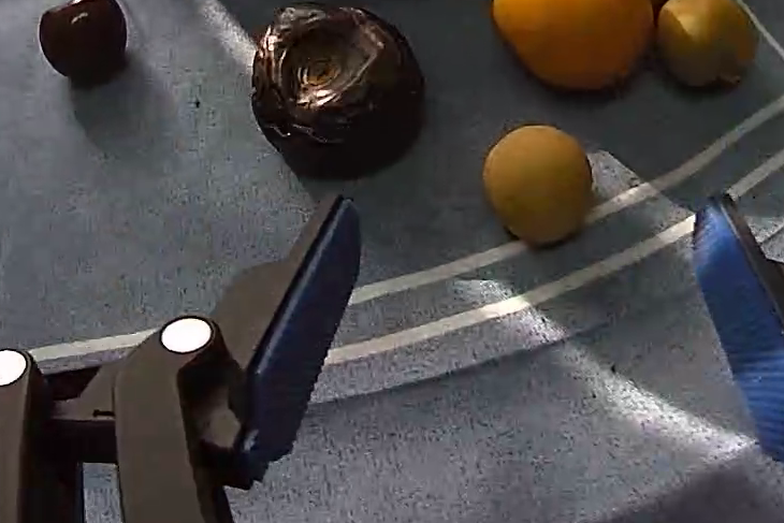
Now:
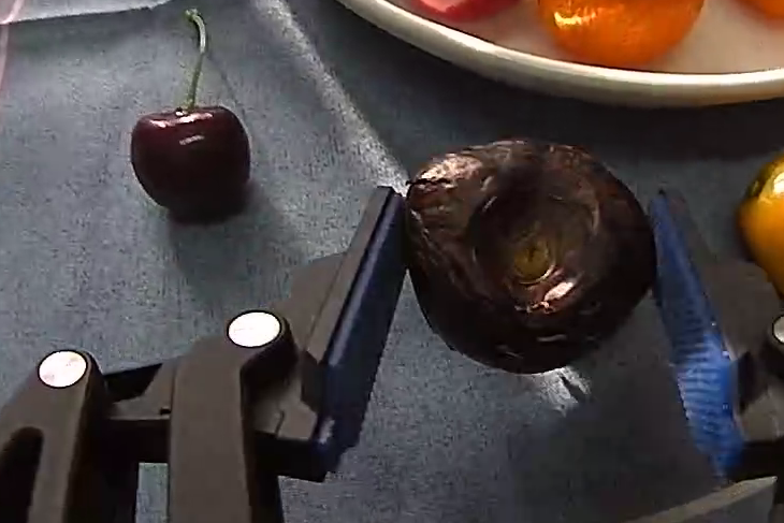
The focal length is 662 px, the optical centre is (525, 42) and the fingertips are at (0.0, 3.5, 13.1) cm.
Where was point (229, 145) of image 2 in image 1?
[109, 20]
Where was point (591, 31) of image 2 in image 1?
out of view
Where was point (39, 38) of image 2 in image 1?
out of view
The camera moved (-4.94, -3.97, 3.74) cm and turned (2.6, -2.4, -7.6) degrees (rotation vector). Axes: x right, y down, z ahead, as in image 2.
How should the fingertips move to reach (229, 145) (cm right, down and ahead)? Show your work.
Same point in image 1: (109, 20)
Lens distortion: too large to triangulate
Depth ≈ 14.0 cm
Right of the camera ≈ -6.8 cm
Down from the camera ≈ 2.4 cm
From the fingertips = (right, down, depth) - fingertips = (-6.8, 2.4, 14.0) - (0.0, 3.5, 13.1) = (-6.8, -1.1, 0.9) cm
Would the fingertips close on that exact spot? no
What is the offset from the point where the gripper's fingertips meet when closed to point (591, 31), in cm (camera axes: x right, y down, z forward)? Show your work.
Same point in image 1: out of view, so can't triangulate
Depth ≈ 15.8 cm
Right of the camera = (x - centre x) * depth / focal length = (591 - 525) * 15.8 / 662 = 1.6 cm
Down from the camera = (y - centre y) * depth / focal length = (31 - 42) * 15.8 / 662 = -0.3 cm
From the fingertips = (right, down, depth) - fingertips = (1.6, -0.3, 15.8) - (0.0, 3.5, 13.1) = (1.6, -3.8, 2.7) cm
Would the fingertips close on that exact spot? no
